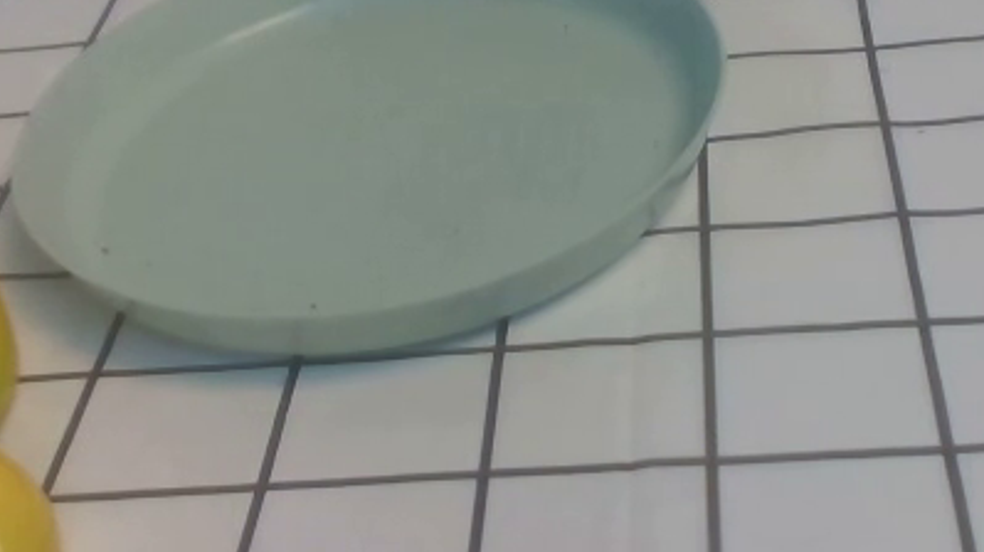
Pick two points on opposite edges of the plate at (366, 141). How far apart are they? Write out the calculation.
True span ≈ 17.7 cm
Edges: (23, 223), (724, 61)
Span in pixels = √((724 − 23)² + (223 − 61)²) = 719 px
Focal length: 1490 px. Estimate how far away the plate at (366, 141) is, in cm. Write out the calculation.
Distance from the camera = focal length × true span ÷ span in pixels = 1490 × 17.7 ÷ 719 = 36.7 cm
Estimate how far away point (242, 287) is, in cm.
35.5
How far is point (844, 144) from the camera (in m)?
0.374
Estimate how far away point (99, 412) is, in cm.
33.3
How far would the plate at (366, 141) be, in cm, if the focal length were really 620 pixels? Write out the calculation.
Distance from the camera = focal length × true span ÷ span in pixels = 620 × 17.7 ÷ 719 = 15.3 cm
